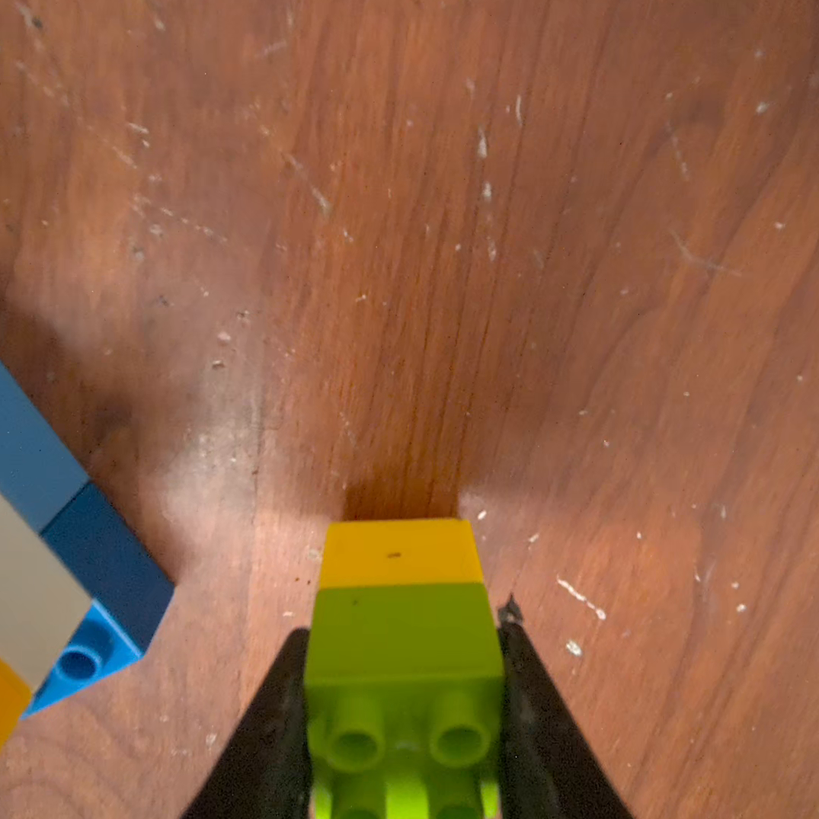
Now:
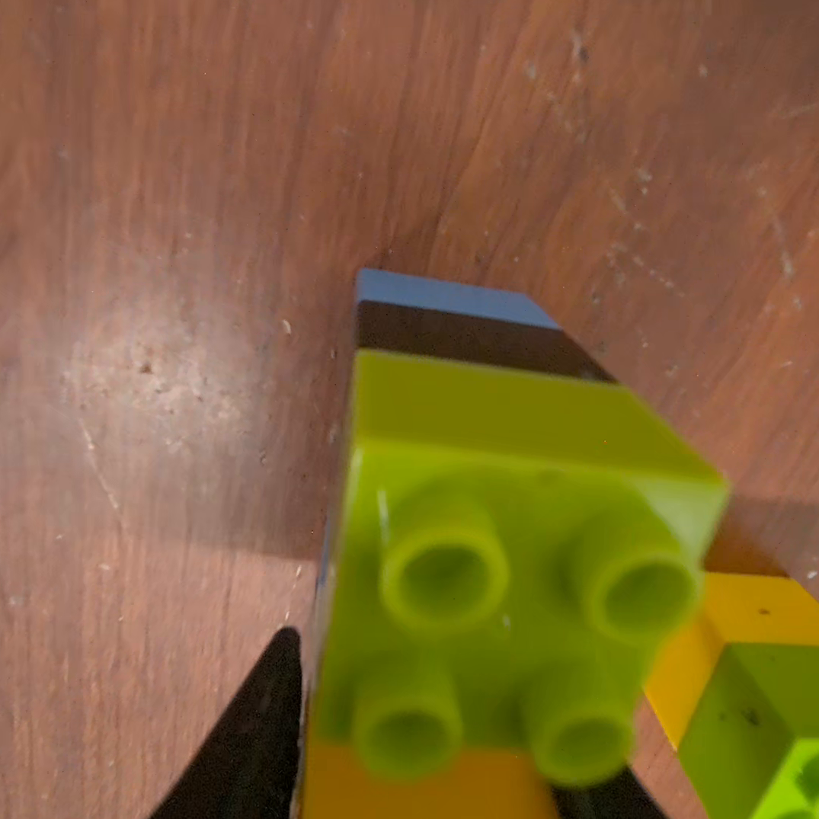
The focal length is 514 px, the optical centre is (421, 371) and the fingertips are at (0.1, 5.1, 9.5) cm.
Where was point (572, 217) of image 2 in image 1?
[85, 176]
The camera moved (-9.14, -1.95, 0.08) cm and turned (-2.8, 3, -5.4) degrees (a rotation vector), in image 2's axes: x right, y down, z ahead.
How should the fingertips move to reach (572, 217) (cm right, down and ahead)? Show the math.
Same point in image 1: (85, 176)
Lens distortion: small
Without the rotation = (85, 176) rotated by (2.8, -3, 5.4) degrees = (60, 105)
Parallax in x = 60 - 572 = -512 px
Pixels from centre = 60 - 421 = -361 px
Depth = (focal length * move right - pixels from centre * move ahead) / parallax = (514 * (-9.14) - (-361) * 0.08) / (-512) = (-4697.96 - (-28.88)) / (-512) = -4669.08 / (-512) = 9.1 cm
Right of the camera: about 2.7 cm
Down from the camera: about -2.5 cm
Offset = (right, down, depth) - fingertips = (2.7, -2.5, 9.1) - (0.1, 5.1, 9.5) = (2.6, -7.6, -0.4) cm
Between the fingers? no
